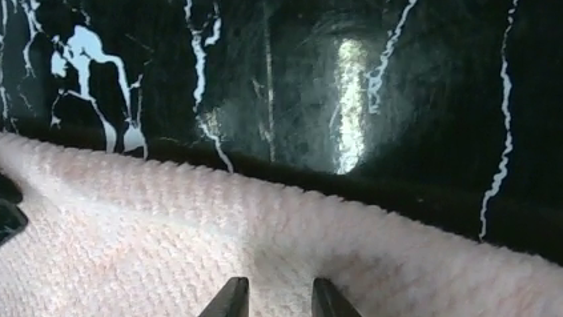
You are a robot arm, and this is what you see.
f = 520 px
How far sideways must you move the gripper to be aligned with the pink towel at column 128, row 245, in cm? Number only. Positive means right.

-5

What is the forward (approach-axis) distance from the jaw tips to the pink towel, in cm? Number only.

2

